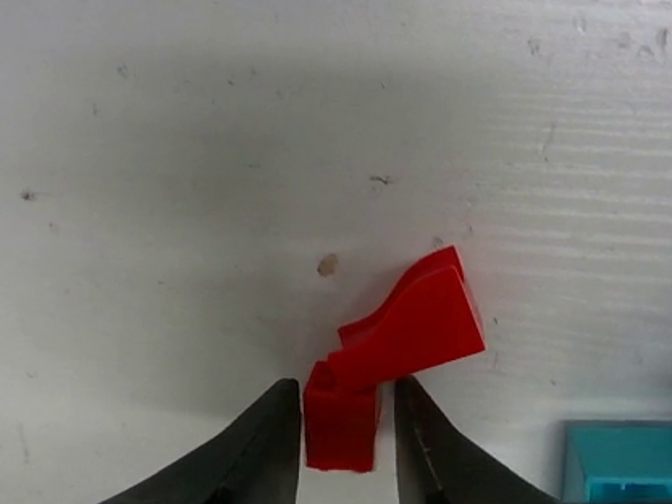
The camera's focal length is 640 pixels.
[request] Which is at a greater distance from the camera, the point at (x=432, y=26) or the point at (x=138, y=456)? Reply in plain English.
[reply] Of the point at (x=432, y=26) and the point at (x=138, y=456), the more remote from the camera is the point at (x=138, y=456).
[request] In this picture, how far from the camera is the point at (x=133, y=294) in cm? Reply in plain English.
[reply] In camera coordinates, the point at (x=133, y=294) has a depth of 15 cm.
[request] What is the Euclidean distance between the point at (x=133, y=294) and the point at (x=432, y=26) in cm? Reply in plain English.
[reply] Between the point at (x=133, y=294) and the point at (x=432, y=26), the distance is 9 cm.
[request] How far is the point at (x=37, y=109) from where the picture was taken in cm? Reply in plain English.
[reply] The point at (x=37, y=109) lies at roughly 14 cm from the camera.
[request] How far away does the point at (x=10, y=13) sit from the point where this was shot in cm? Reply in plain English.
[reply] The point at (x=10, y=13) is at a depth of 14 cm.
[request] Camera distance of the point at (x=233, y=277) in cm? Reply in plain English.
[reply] The range from the camera to the point at (x=233, y=277) is 15 cm.
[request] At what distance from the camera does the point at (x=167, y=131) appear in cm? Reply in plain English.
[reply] The camera sees the point at (x=167, y=131) at a depth of 14 cm.
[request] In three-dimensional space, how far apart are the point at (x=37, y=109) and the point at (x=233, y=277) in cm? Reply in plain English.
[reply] A string stretched from the point at (x=37, y=109) to the point at (x=233, y=277) would measure 5 cm.
